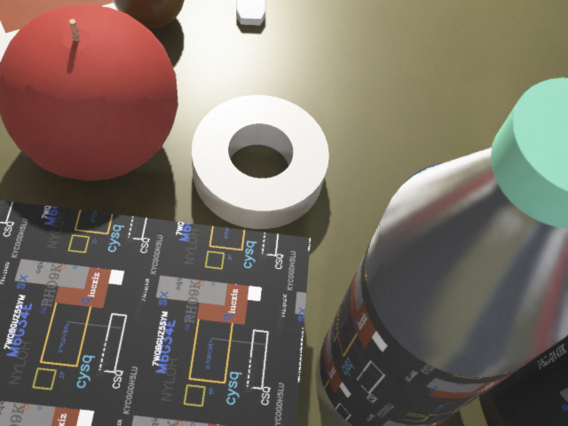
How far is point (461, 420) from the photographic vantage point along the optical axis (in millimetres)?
304

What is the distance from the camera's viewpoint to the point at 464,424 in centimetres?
30.3

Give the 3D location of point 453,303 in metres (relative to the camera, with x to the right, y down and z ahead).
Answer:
(0.042, 0.023, 0.173)

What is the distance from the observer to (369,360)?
0.737 feet

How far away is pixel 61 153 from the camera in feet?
0.969

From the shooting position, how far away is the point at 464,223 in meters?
0.165

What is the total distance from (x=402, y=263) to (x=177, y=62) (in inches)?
9.42

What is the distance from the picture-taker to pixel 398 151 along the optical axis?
36.8 centimetres

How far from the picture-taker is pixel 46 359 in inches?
10.52

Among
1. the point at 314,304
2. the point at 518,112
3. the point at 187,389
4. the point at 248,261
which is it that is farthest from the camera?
the point at 314,304

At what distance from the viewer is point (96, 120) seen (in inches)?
11.30

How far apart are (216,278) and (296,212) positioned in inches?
2.49

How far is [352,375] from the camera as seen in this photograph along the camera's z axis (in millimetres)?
247

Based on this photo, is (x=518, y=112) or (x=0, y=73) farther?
(x=0, y=73)

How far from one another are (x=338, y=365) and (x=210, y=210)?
0.116 meters

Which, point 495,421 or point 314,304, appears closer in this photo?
point 495,421

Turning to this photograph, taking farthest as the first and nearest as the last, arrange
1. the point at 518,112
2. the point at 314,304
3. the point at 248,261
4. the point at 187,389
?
1. the point at 314,304
2. the point at 248,261
3. the point at 187,389
4. the point at 518,112

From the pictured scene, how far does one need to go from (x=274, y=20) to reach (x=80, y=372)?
0.232 meters

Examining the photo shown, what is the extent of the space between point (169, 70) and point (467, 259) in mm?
190

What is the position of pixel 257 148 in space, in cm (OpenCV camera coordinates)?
(-1.4, -3.3, 36.0)

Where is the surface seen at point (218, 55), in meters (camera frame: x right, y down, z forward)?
(-0.036, -0.088, 0.387)

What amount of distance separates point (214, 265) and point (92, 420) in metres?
0.077
